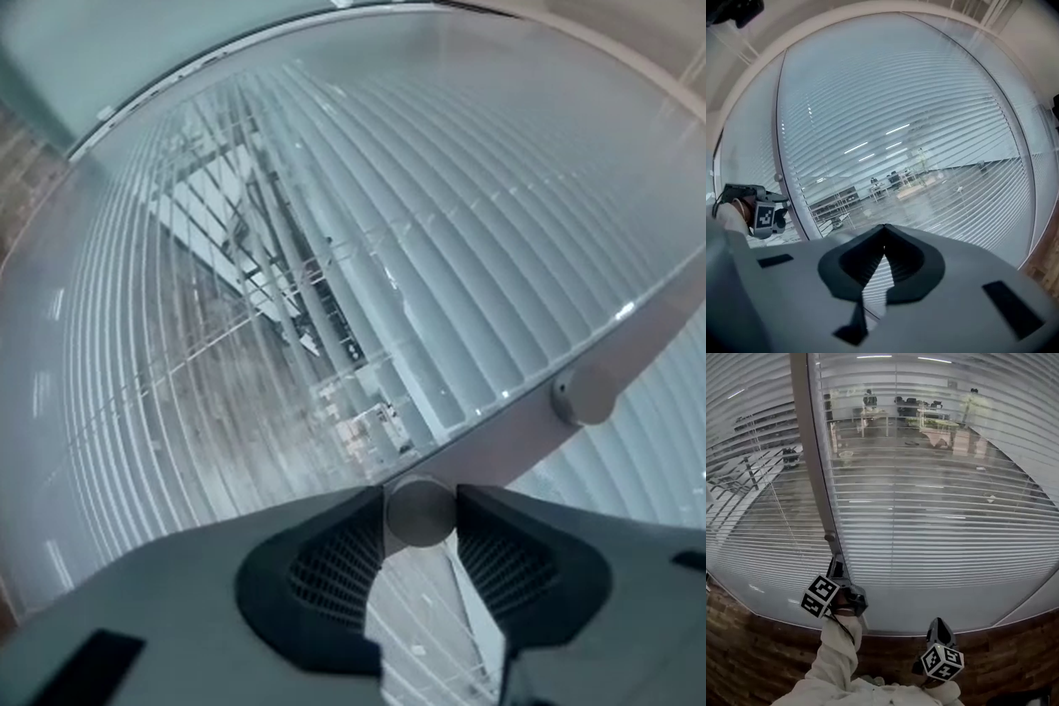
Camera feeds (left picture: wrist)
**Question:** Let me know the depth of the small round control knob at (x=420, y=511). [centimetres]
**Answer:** 9.2

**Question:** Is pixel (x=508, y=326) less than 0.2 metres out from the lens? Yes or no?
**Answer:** yes

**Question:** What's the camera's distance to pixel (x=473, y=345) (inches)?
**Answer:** 5.8

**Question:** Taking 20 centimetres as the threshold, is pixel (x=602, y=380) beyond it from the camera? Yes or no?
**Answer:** no

